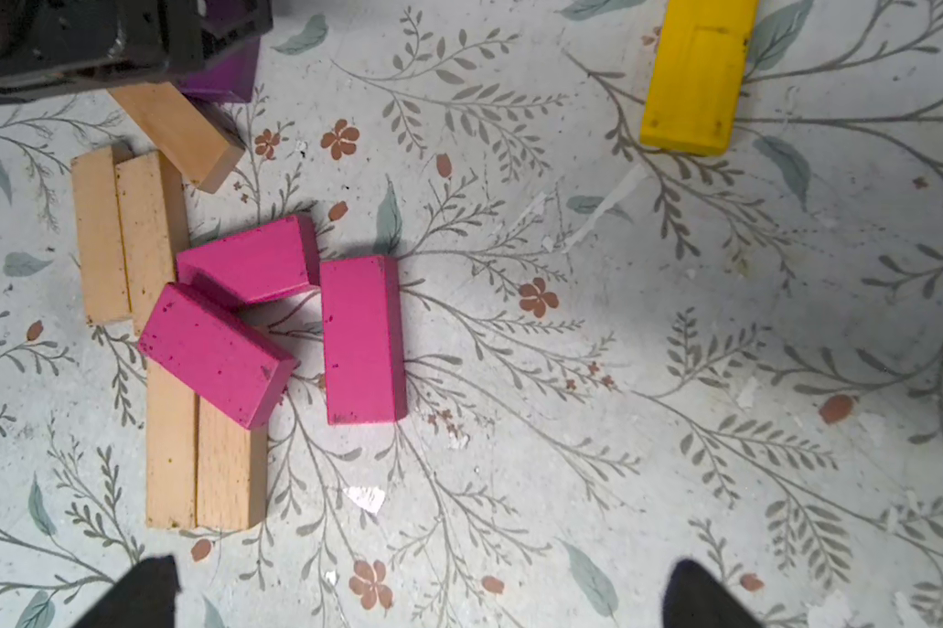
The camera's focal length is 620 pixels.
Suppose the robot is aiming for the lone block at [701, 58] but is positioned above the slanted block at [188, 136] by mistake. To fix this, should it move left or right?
Right
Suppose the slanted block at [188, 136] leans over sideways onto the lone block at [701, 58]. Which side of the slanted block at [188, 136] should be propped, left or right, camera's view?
Right
